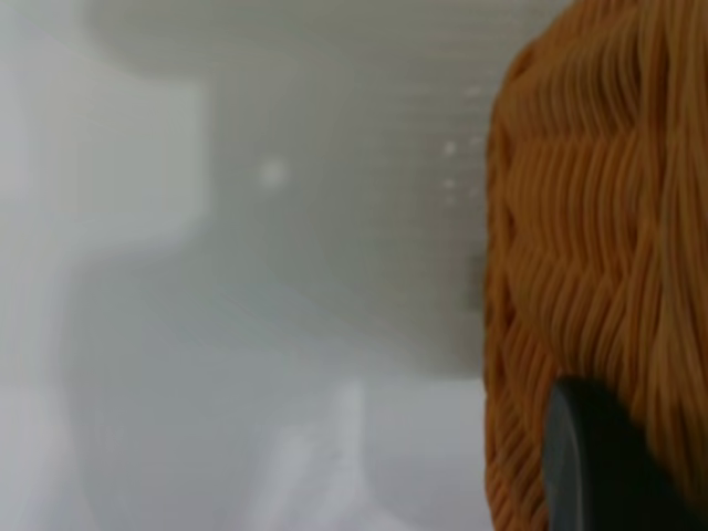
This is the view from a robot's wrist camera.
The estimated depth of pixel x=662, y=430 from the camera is 3.7 inches.
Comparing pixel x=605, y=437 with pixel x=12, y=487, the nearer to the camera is pixel x=605, y=437.
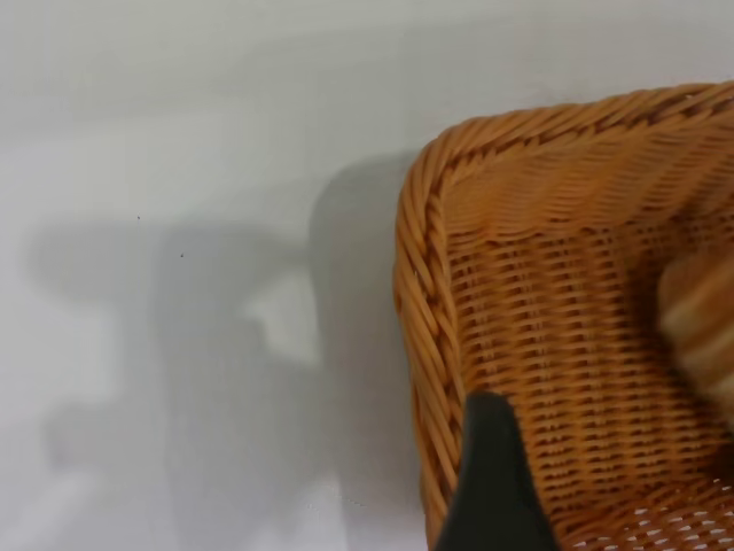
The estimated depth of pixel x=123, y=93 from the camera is 11.1 inches.
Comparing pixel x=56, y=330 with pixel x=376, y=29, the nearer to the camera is pixel x=56, y=330.
